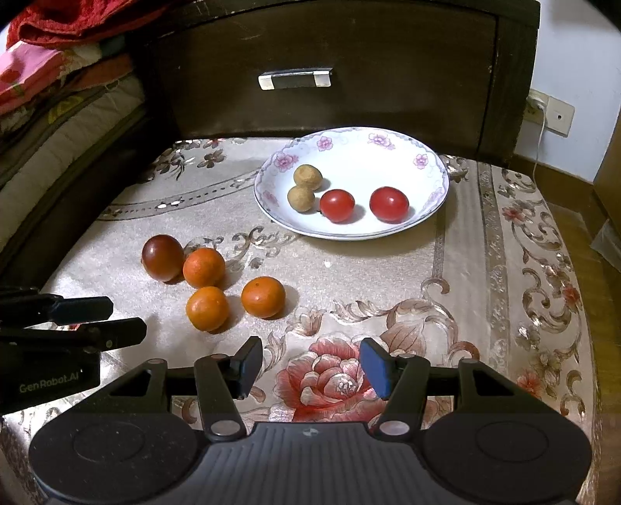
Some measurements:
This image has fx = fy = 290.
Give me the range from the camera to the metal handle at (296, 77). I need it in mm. 272 millimetres.
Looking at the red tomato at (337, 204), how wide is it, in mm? 28 millimetres.
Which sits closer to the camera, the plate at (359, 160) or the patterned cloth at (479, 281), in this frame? The patterned cloth.
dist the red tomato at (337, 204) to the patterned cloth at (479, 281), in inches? 5 inches.
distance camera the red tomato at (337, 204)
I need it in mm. 229 millimetres.
